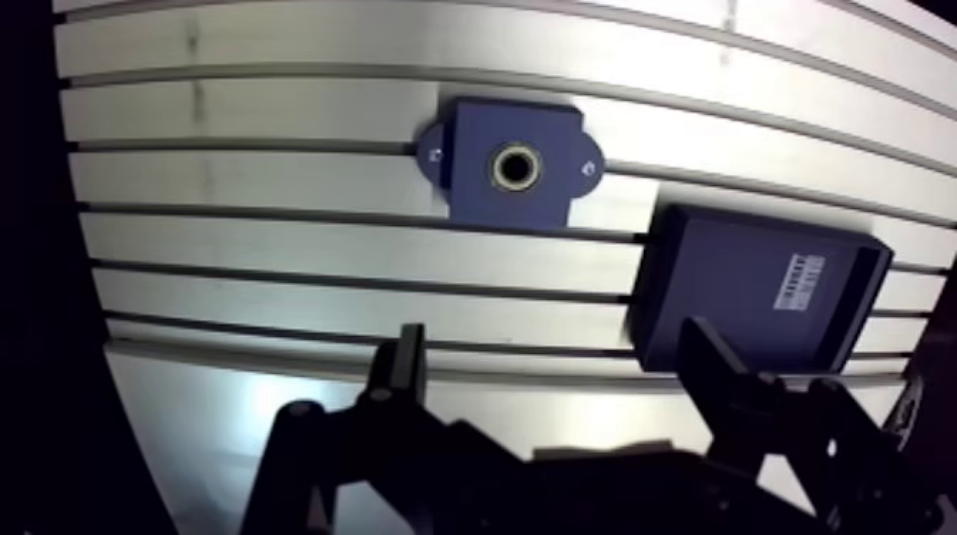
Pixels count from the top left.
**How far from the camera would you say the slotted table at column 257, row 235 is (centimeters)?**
It's 37.0 centimeters away.

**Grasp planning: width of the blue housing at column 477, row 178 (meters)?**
Around 0.077 meters, I'd say.

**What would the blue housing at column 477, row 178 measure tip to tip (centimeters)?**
Best guess, 12.0 centimeters.

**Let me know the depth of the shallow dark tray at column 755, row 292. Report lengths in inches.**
Maybe 15.1 inches.

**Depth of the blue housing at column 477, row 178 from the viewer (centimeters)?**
Roughly 32.5 centimeters.

